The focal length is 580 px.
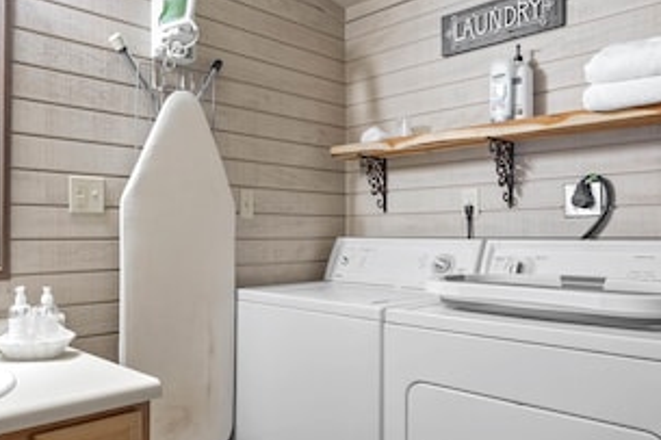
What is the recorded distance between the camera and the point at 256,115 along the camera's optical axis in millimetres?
2382

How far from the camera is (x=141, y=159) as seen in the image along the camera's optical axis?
1897mm

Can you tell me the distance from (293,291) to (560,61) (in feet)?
4.05

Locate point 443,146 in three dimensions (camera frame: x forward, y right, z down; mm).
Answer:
(2315, 415, -278)

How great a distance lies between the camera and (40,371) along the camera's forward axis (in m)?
1.39

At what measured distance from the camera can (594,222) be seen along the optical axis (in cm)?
205

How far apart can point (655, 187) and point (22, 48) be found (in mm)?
2000

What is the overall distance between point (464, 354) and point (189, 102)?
122cm

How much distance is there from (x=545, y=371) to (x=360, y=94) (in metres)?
1.67

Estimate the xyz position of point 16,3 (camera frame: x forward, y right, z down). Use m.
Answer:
(1.67, -0.95, -0.65)

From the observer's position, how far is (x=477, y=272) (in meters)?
2.12

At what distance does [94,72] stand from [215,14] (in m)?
0.60

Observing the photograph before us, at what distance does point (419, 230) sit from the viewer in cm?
247

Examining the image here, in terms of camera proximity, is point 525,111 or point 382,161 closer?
point 525,111

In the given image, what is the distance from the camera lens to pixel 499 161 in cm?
221

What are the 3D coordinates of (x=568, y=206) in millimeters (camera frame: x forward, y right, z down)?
(2092, 793, -38)

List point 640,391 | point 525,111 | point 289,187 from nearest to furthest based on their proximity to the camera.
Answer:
1. point 640,391
2. point 525,111
3. point 289,187

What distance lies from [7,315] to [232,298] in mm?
795

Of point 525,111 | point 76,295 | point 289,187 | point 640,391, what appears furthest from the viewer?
point 289,187

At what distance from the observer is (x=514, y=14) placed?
2.25 metres

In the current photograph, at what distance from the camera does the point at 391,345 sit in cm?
168

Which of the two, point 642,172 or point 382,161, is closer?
point 642,172
